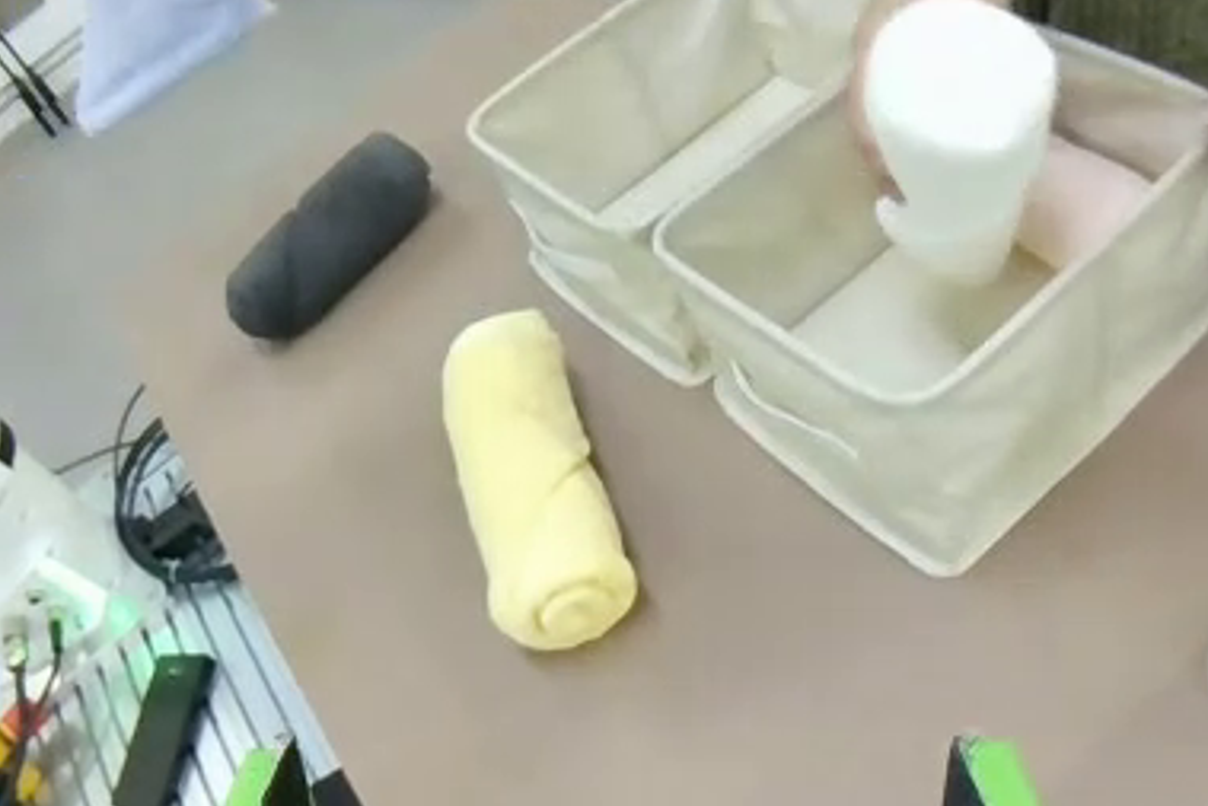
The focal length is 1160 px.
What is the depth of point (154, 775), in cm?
90.2
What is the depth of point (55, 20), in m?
3.688
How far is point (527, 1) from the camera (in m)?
1.171
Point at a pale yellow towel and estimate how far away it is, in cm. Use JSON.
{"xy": [562, 587], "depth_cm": 62.6}
